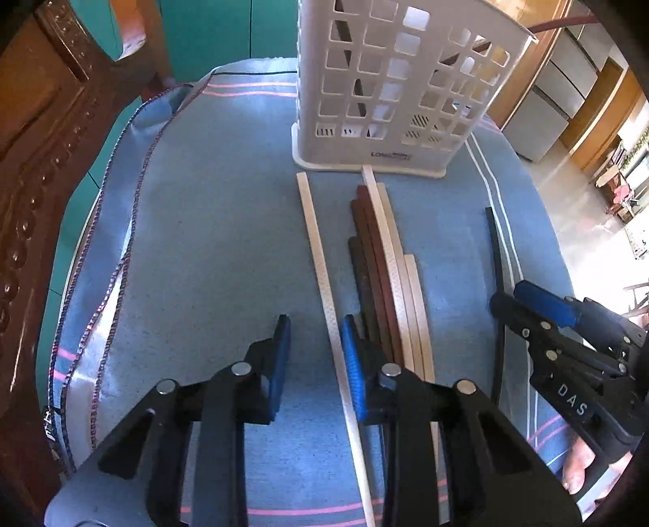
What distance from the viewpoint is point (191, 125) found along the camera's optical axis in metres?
0.162

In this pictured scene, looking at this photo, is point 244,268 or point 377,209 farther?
point 377,209

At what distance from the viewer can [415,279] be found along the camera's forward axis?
5.48 inches

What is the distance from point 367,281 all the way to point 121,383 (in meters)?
0.147

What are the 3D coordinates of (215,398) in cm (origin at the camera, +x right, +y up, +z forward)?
(-2.9, -4.0, 6.1)

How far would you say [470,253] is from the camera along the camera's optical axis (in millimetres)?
155

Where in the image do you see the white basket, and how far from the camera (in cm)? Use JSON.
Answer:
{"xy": [389, 80], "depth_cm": 10.8}

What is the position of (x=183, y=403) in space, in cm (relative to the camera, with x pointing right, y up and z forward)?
(-4.0, -4.4, 6.0)

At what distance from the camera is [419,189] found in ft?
0.576

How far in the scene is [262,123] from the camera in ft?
0.599

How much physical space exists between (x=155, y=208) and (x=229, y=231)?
5.3 cm

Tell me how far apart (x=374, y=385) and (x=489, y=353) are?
0.373 ft

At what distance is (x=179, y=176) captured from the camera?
14.4 cm

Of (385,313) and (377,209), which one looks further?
(377,209)

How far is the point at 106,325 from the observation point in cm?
9.5

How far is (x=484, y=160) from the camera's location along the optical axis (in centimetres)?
19.4

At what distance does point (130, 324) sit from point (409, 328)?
0.151 m

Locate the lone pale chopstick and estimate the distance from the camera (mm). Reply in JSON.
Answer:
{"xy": [320, 259], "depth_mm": 143}

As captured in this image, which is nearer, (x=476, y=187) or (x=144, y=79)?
(x=144, y=79)

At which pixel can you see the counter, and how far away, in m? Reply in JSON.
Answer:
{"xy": [194, 227], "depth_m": 0.136}
